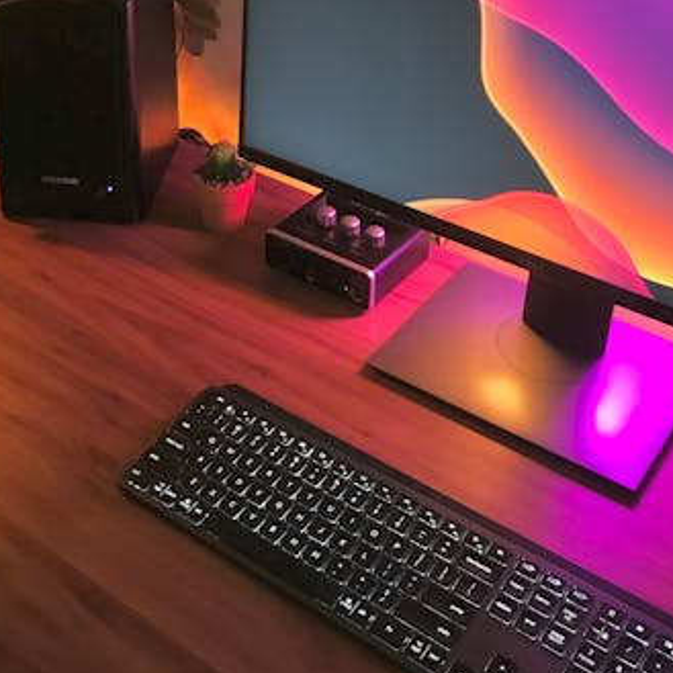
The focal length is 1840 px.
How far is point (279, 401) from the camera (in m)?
1.436
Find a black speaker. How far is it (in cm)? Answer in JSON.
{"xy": [78, 84], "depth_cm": 158.4}
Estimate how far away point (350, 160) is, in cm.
150.7
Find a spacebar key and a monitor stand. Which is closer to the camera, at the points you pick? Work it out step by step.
Spacebar key: pixel (273, 561), depth ≈ 129.8 cm
Monitor stand: pixel (553, 373), depth ≈ 146.1 cm
Compare the depths: 129.8 < 146.1
Answer: spacebar key
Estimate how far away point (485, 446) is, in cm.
140.3
